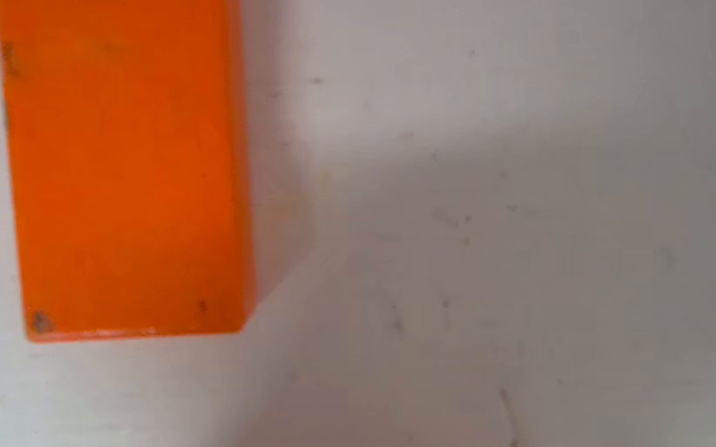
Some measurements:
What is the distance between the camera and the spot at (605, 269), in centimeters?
~9.3 cm
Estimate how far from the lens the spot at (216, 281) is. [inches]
~3.0 in
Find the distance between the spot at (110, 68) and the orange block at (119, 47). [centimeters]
~0.3 cm
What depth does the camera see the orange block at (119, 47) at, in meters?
~0.074 m
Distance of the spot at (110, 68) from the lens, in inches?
~2.9 in
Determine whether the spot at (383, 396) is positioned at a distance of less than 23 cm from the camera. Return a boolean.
true
